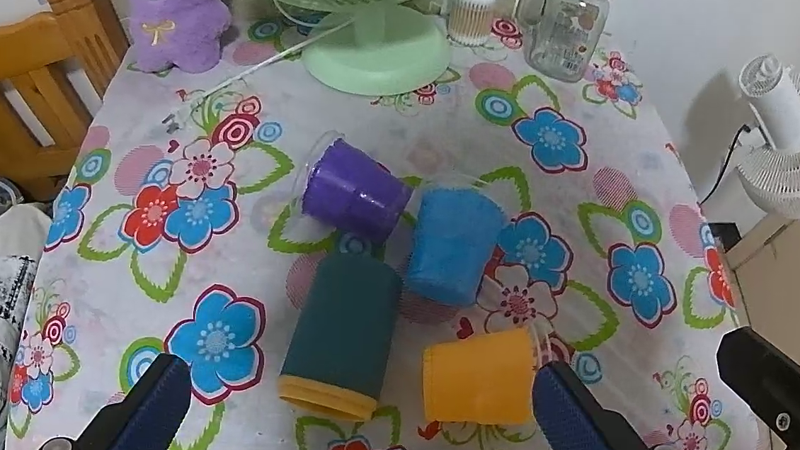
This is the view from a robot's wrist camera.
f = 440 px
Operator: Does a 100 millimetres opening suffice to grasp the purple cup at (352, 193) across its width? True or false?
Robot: true
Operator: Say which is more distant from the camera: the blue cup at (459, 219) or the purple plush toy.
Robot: the purple plush toy
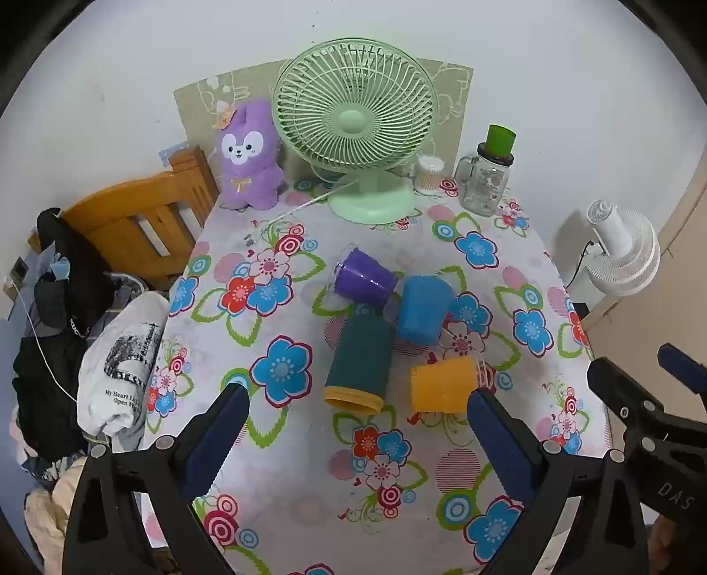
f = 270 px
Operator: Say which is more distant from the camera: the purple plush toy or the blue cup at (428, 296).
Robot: the purple plush toy
